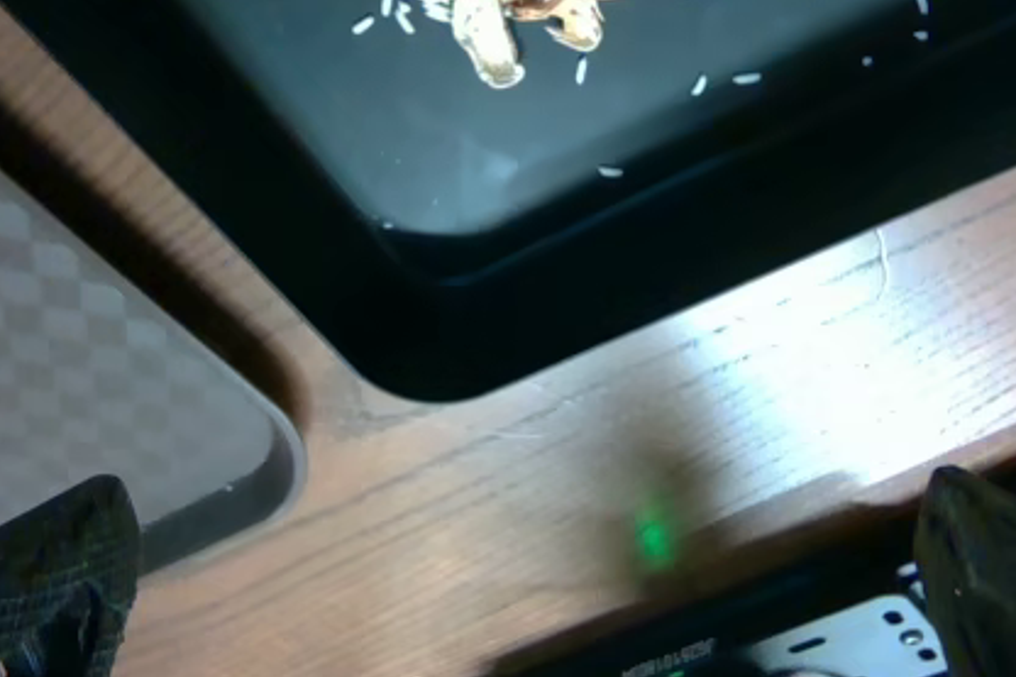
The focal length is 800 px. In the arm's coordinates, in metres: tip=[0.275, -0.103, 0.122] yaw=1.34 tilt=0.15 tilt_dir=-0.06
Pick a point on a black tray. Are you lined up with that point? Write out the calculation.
Black tray: pixel (406, 191)
Spot straight below the gripper: (500, 110)
Gap right in the image ~ -0.026 m
Gap up in the image ~ -0.026 m
Image right, in the arm's axes = (cos(yaw), sin(yaw)) = (cos(1.34), sin(1.34)) = (0.229, 0.973)
Image up, in the arm's axes = (-sin(yaw), cos(yaw)) = (-0.973, 0.229)
Move = gap right * image right + gap up * image up = -0.026 * (0.229, 0.973) + (-0.026) * (-0.973, 0.229) = (0.019, -0.031) m
Target = tip + move = (0.275, -0.103) + (0.019, -0.031) = (0.294, -0.134) m
Distance to move = sqrt(0.019**2 + (-0.031)**2) = 0.036 m
Lined up (within 0.02 m)? 0.036 >= 0.02, so no
